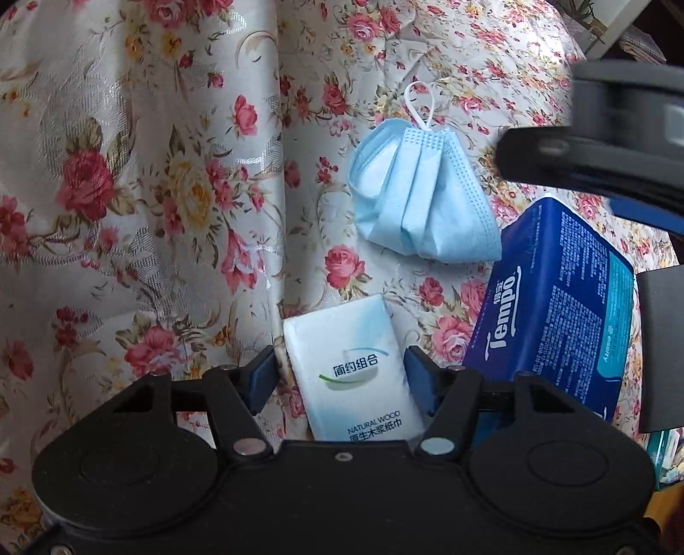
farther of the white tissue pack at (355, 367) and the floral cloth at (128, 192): white tissue pack
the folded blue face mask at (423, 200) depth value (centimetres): 14.5
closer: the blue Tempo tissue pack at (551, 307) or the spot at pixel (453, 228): blue Tempo tissue pack at (551, 307)
